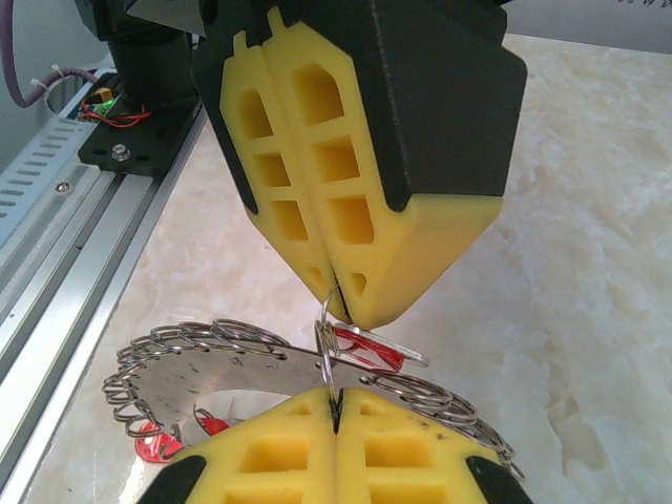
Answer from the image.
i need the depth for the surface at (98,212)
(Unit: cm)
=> 29.8
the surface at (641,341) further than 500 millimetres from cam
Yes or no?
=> No.
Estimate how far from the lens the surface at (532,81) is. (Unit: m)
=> 0.470
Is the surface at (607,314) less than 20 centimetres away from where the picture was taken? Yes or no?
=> No.
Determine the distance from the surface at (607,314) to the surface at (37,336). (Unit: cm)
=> 36.3
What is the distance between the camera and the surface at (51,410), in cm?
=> 21.3
